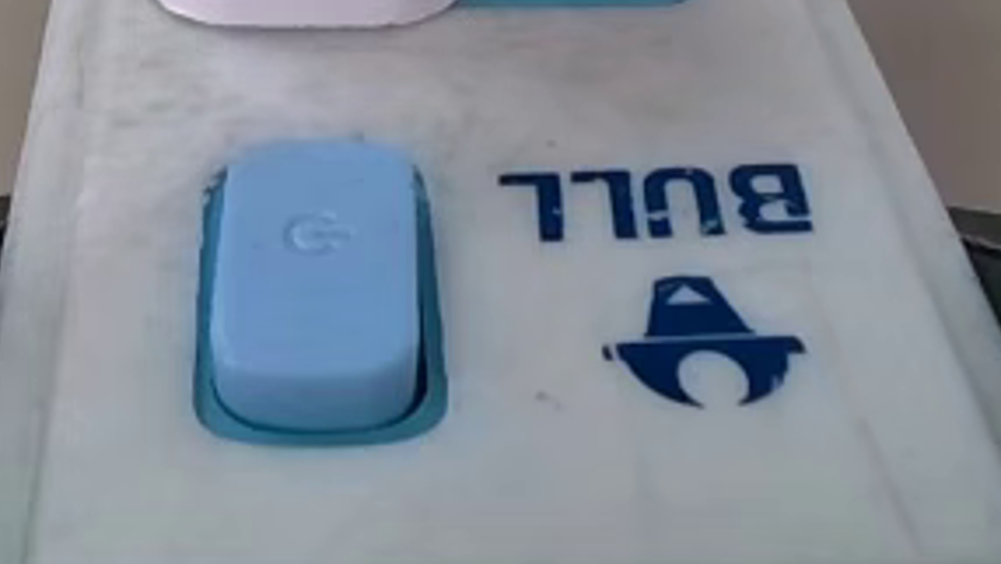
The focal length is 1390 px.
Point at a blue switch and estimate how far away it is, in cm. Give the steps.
Pixel: (313, 320)
Edges: (315, 141), (315, 436)
Apparent span = 436 - 141 = 295 px
Actual span ≈ 1.6 cm
Distance = focal length * actual span / apparent span = 1390 * 1.6 / 295 = 7.5 cm
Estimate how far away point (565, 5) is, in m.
0.092
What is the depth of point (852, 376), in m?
0.070
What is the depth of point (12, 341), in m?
0.072
